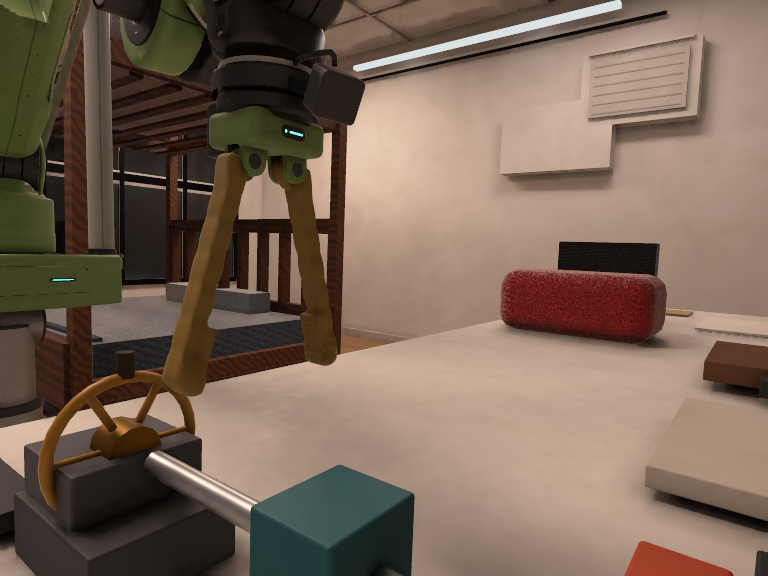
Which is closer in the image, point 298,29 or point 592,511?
point 298,29

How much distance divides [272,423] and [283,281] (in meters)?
3.027

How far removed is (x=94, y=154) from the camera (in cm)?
111.1

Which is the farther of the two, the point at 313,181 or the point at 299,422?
the point at 313,181

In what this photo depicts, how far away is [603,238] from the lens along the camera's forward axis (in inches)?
157.82

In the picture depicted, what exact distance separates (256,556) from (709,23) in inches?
177.67

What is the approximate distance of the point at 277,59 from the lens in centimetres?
29.2

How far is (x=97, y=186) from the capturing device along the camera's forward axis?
1.116 m

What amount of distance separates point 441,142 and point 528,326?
3742 millimetres

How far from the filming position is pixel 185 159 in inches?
219.77

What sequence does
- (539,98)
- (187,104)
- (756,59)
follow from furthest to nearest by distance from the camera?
1. (539,98)
2. (756,59)
3. (187,104)

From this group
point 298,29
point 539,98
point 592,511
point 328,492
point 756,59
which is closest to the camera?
point 328,492

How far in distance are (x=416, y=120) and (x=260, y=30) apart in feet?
16.396

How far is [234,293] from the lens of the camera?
3.456 metres

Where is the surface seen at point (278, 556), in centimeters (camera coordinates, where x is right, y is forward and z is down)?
(-4.5, 21.3, 11.4)

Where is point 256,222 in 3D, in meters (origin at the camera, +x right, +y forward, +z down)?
(-0.954, 3.747, -0.490)

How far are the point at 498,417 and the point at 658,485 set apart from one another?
24.5 centimetres

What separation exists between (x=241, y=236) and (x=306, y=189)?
3.679m

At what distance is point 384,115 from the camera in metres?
5.264

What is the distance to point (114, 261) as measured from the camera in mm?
1031

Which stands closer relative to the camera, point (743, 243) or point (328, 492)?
point (328, 492)

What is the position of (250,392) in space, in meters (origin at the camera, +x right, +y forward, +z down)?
(-0.204, 0.765, 0.160)

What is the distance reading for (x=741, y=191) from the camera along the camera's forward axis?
345.6cm
